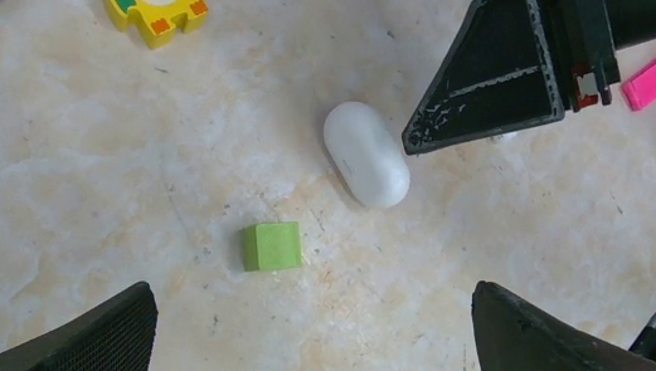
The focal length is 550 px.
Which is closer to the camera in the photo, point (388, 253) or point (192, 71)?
point (192, 71)

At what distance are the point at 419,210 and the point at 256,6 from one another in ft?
0.545

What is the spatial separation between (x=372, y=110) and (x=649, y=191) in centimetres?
27.7

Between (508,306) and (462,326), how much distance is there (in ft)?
0.824

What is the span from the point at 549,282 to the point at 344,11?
24.3 cm

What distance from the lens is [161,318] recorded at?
11.24 inches

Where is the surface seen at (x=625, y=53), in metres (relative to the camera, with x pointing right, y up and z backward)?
(0.254, 0.112, -0.478)

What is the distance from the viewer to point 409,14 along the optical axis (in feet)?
1.277

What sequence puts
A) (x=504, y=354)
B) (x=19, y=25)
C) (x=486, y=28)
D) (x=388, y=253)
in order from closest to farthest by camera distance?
(x=504, y=354) < (x=486, y=28) < (x=19, y=25) < (x=388, y=253)

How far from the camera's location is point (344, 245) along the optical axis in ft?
1.106

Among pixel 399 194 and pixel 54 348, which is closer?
pixel 54 348

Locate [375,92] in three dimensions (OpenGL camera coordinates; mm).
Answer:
(31, 61, -367)

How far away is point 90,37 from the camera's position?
0.977 feet

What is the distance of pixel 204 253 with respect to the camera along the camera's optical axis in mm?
301

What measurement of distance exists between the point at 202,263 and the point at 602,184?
1.065 ft

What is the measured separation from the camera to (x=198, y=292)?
29.6 cm

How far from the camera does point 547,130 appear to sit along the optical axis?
0.425m

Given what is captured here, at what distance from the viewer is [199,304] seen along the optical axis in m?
0.295

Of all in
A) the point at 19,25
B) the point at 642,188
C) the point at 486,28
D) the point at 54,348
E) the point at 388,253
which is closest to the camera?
the point at 54,348

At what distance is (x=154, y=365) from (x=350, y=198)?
0.152 meters

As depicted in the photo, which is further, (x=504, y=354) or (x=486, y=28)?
(x=486, y=28)

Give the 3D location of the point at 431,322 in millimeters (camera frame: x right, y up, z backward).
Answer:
(67, -90, -353)

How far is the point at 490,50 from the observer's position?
0.259 metres
